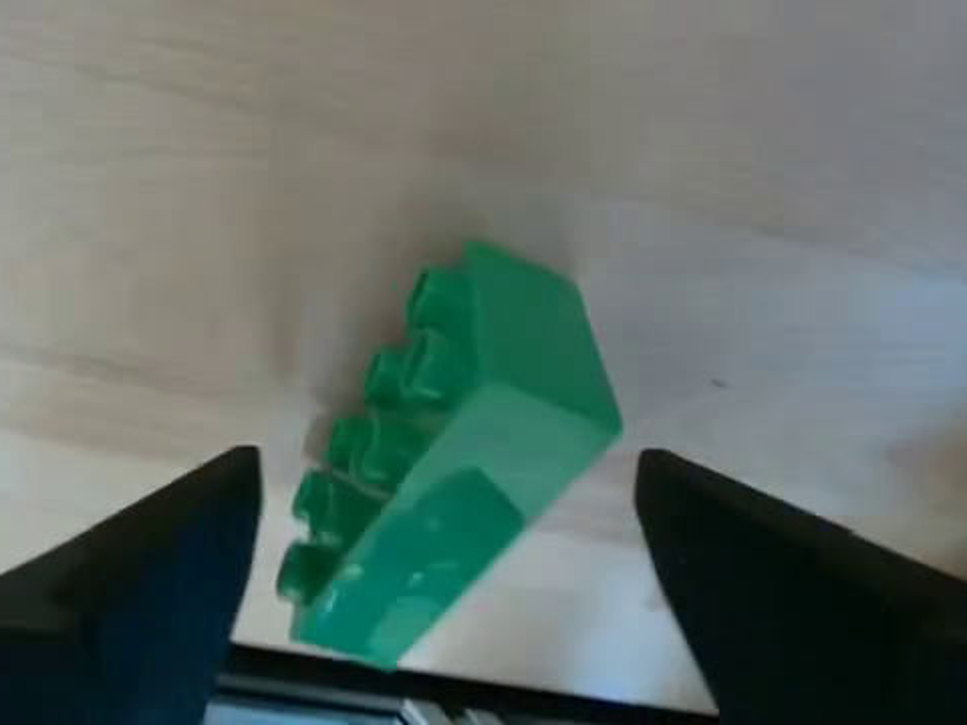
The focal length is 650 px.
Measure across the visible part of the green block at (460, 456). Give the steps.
Real span: about 6.9 cm
Edge pixels: (347, 653), (564, 278)
Apparent span = sqrt((564 - 347)^2 + (653 - 278)^2) = 433 px
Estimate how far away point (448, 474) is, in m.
0.083
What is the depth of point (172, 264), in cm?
10.4
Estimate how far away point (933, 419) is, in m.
0.122
